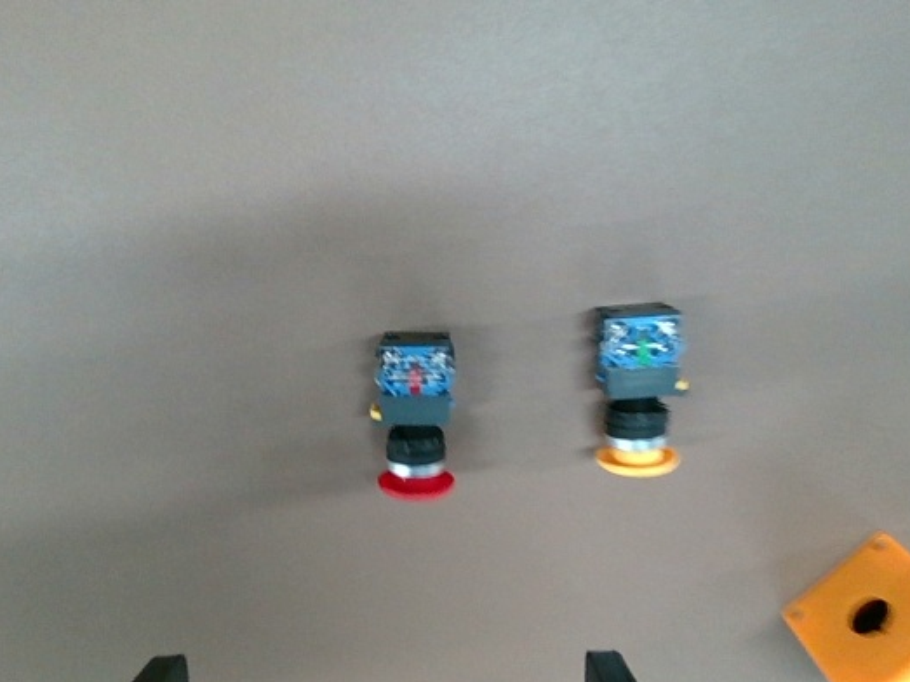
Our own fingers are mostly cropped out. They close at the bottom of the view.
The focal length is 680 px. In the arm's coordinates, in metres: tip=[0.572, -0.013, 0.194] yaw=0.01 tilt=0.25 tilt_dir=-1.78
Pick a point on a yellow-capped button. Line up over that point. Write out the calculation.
Yellow-capped button: at (639, 395)
Spot straight below the gripper: (423, 426)
Offset right in the picture: about 0.098 m
Offset up in the picture: about 0.016 m
Picture right, in the arm's axes = (cos(yaw), sin(yaw)) = (cos(0.01), sin(0.01)) = (1.000, 0.010)
Picture up, in the arm's axes = (-sin(yaw), cos(yaw)) = (-0.010, 1.000)
Move = offset right * picture right + offset up * picture up = 0.098 * (1.000, 0.010) + 0.016 * (-0.010, 1.000) = (0.098, 0.017) m
Target = tip + move = (0.572, -0.013) + (0.098, 0.017) = (0.670, 0.004) m
Length of the move = sqrt(0.098^2 + 0.017^2) = 0.099 m
Lined up to begin with (within 0.02 m)? 0.099 >= 0.02, so no
